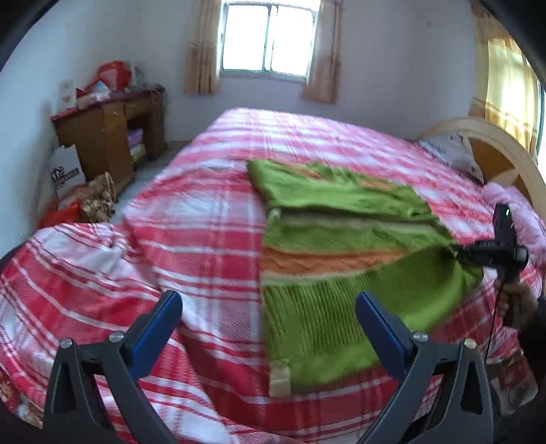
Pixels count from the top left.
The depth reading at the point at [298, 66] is 171 centimeters.
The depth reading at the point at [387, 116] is 192 centimeters.
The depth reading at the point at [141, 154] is 165 centimeters.
